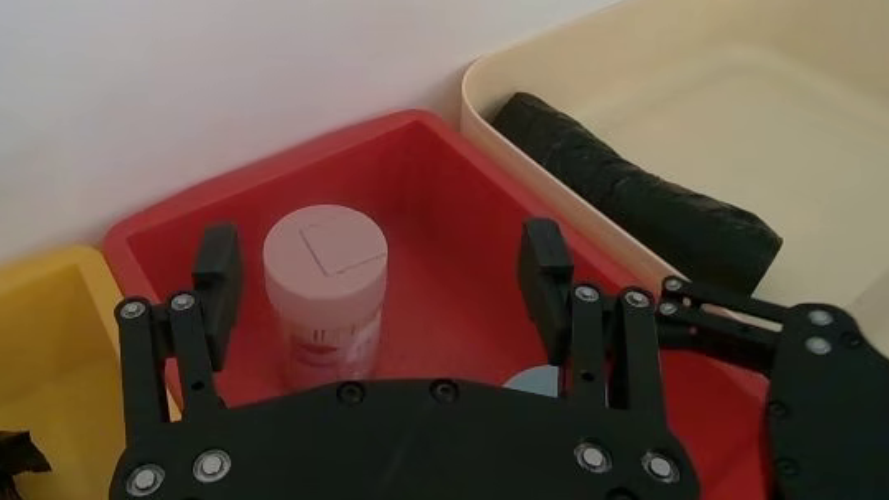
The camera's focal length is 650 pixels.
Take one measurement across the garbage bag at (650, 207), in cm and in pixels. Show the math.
True size ≈ 16.9 cm
Opposite edges: (494, 123), (765, 269)
Size in the image = √((765 - 494)² + (269 - 123)²) = 308 px
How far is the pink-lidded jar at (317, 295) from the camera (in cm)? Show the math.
True size ≈ 4.5 cm
Opposite edges: (272, 303), (384, 284)
Size in the image = √((384 - 272)² + (303 - 284)²) = 114 px
Distance from the camera = focal length · true size / size in the image = 650 · 4.5 / 114 = 25.7 cm
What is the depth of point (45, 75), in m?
0.23
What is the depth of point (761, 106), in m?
0.52
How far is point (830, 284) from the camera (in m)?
0.38
